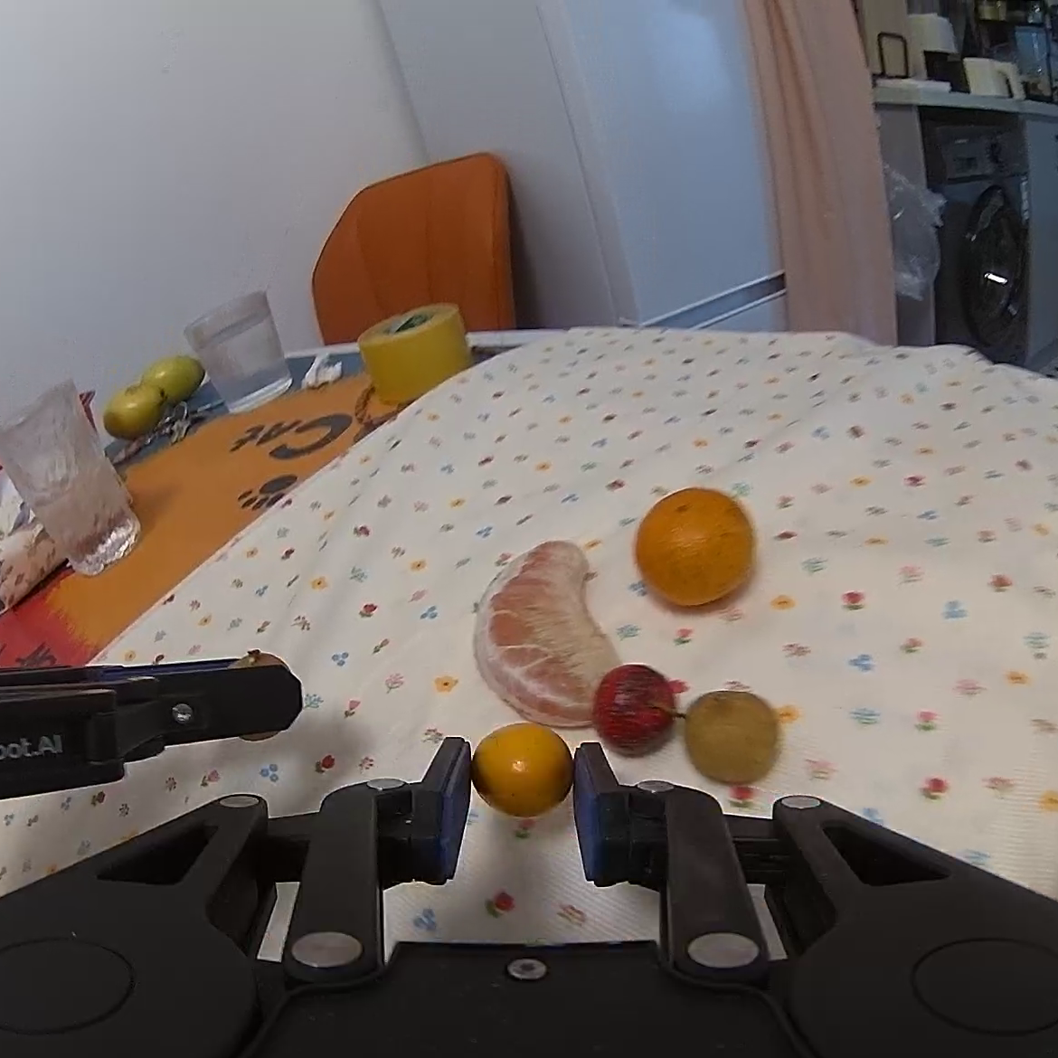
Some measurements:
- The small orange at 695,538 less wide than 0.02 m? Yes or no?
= No
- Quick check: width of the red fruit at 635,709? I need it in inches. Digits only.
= 1.0
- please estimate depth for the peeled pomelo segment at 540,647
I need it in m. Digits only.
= 0.219
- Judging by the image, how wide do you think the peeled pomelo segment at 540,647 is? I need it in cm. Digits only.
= 4.3
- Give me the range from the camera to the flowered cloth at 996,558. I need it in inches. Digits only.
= 8.2
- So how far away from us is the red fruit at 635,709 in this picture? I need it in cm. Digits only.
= 18.9
